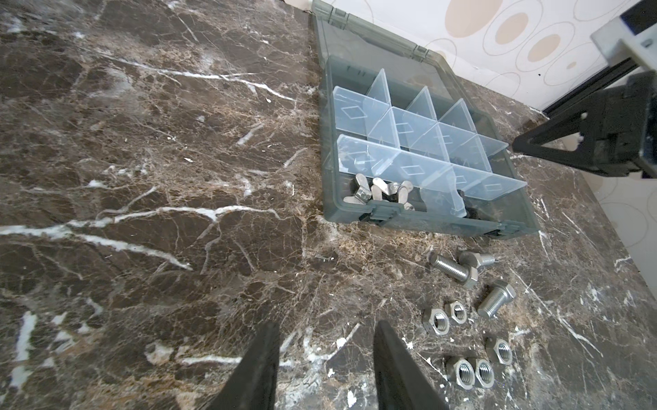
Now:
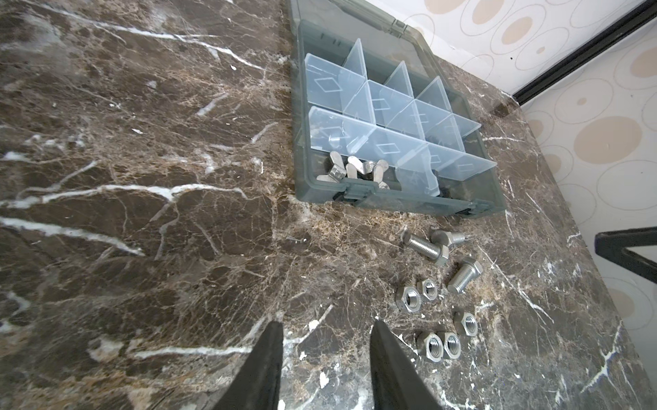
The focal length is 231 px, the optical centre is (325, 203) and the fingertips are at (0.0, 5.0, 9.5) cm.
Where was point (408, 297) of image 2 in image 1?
[436, 320]
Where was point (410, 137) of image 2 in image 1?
[434, 160]
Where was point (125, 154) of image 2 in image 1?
[178, 180]
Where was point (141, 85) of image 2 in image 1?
[192, 120]
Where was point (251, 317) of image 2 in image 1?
[283, 331]
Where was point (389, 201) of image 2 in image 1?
[414, 222]
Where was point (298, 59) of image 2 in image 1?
[326, 90]
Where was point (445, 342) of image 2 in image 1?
[477, 369]
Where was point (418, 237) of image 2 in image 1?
[445, 258]
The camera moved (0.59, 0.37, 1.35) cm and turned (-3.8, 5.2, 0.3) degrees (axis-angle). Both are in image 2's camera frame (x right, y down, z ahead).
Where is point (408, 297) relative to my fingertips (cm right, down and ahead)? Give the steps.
In image 1: (436, 320)
Lens distortion: small
Without the rotation = (436, 320) rotated by (3.8, -5.2, -0.3) degrees = (409, 297)
Shift in x = 409 - 408 = 1 px, too small to triangulate
Estimated depth ≈ 25.3 cm
Right of the camera ≈ 9.1 cm
Down from the camera ≈ 9.7 cm
Offset = (right, down, depth) - fingertips = (9.1, 9.7, 25.3) - (0.0, 5.0, 9.5) = (9.1, 4.7, 15.8) cm
Between the fingers? no
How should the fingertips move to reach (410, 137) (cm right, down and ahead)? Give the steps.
In image 1: (434, 160)
Lens distortion: small
Without the rotation = (434, 160) rotated by (3.8, -5.2, -0.3) degrees = (410, 145)
Shift in y = 145 - 137 = 8 px, too small to triangulate
Estimated depth ≈ 25.7 cm
Right of the camera ≈ 9.4 cm
Down from the camera ≈ -6.9 cm
Offset = (right, down, depth) - fingertips = (9.4, -6.9, 25.7) - (0.0, 5.0, 9.5) = (9.4, -11.9, 16.2) cm
Between the fingers? no
